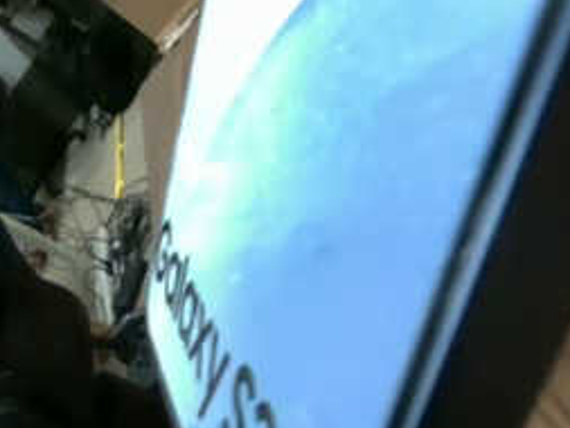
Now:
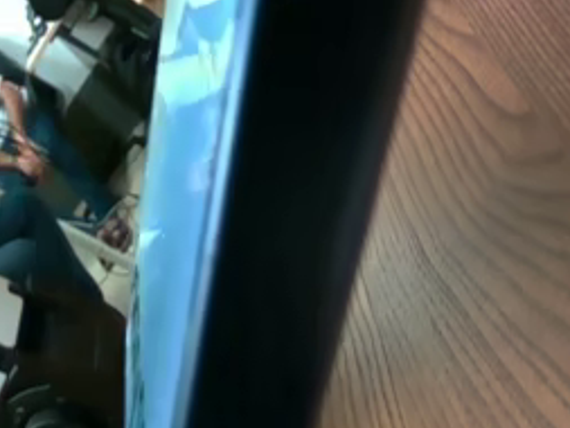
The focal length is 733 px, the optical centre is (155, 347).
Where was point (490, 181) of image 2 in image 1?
hidden
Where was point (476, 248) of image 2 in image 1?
hidden
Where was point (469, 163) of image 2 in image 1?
hidden
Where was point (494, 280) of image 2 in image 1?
hidden
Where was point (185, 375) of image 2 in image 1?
moved
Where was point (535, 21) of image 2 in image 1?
hidden
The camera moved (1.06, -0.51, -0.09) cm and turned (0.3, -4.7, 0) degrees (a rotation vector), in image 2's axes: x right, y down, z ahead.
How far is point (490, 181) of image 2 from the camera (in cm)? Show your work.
Same point in image 1: hidden, so can't triangulate
Depth ≈ 36.6 cm
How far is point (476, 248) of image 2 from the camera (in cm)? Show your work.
Same point in image 1: hidden, so can't triangulate
Depth ≈ 35.4 cm
